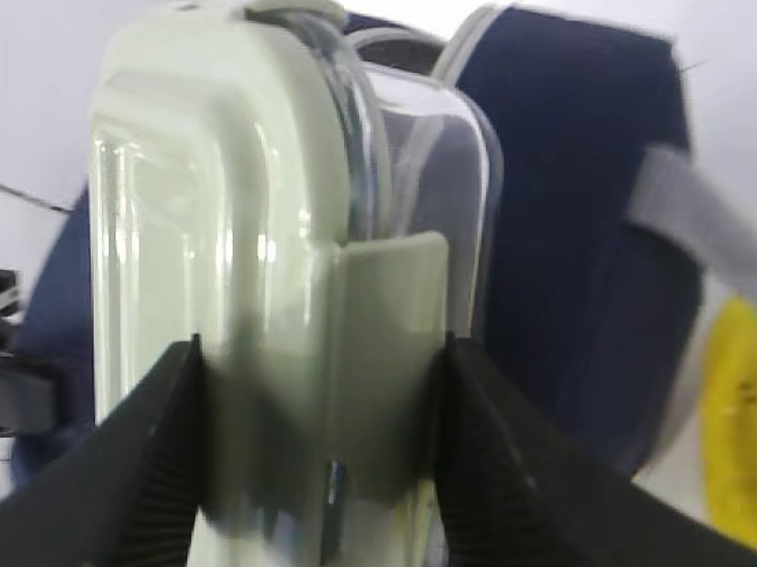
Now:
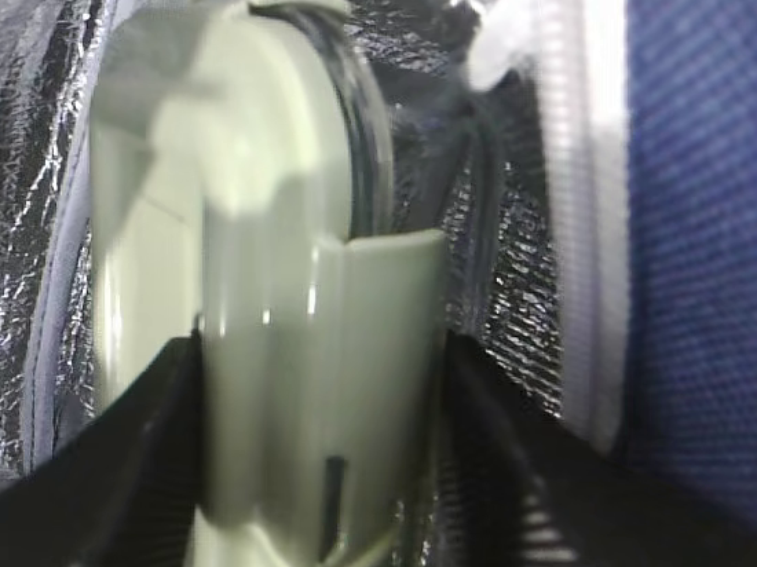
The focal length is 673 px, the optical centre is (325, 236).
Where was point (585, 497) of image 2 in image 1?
on the gripper
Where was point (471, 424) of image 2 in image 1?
on the gripper
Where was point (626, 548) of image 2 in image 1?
on the gripper
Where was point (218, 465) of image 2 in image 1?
moved
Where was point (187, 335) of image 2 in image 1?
moved
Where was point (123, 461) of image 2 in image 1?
on the gripper
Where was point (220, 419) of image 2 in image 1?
moved
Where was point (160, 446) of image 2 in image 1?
on the gripper
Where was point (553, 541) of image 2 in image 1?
on the gripper
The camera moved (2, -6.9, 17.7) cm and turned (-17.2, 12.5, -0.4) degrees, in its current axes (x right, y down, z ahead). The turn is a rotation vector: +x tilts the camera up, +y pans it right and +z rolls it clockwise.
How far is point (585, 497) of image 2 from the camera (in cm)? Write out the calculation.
Same point in image 1: it moves with the camera, so can't triangulate
Depth ≈ 7.1 cm
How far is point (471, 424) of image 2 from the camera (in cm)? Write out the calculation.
Same point in image 1: it moves with the camera, so can't triangulate
Depth ≈ 9.4 cm
